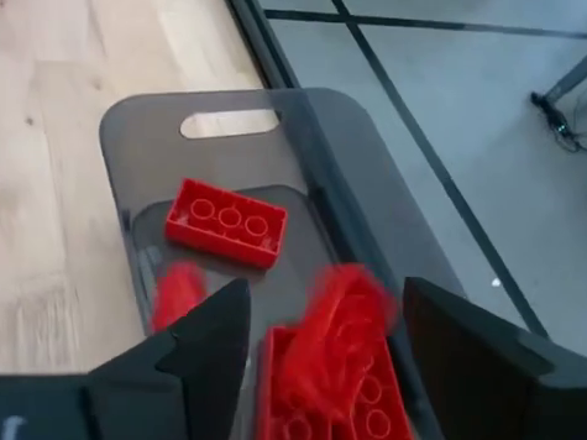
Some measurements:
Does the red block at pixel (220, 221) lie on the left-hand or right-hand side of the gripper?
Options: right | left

left

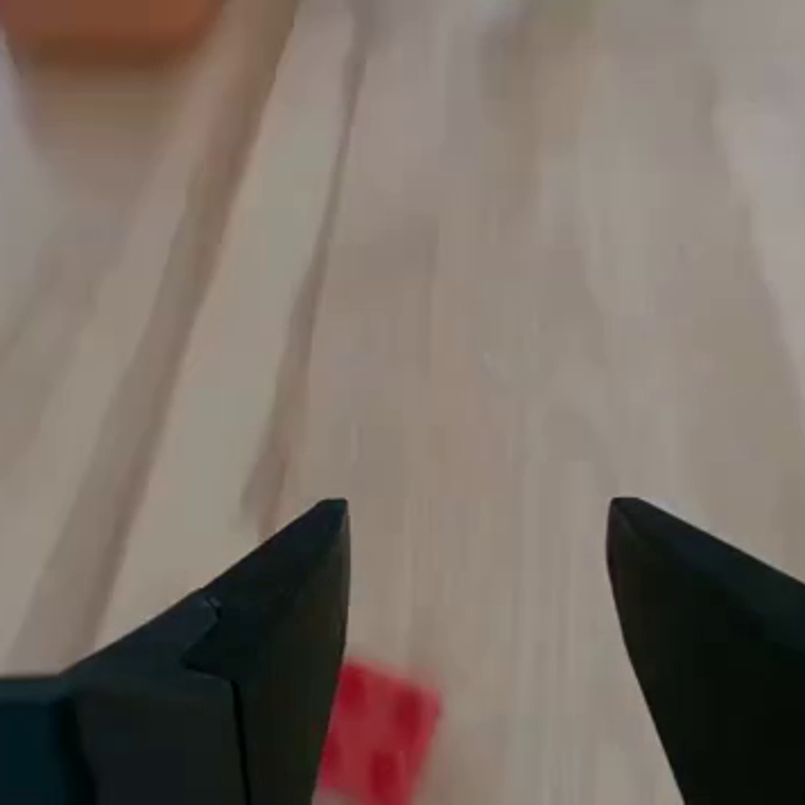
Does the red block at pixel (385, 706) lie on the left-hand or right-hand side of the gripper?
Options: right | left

left

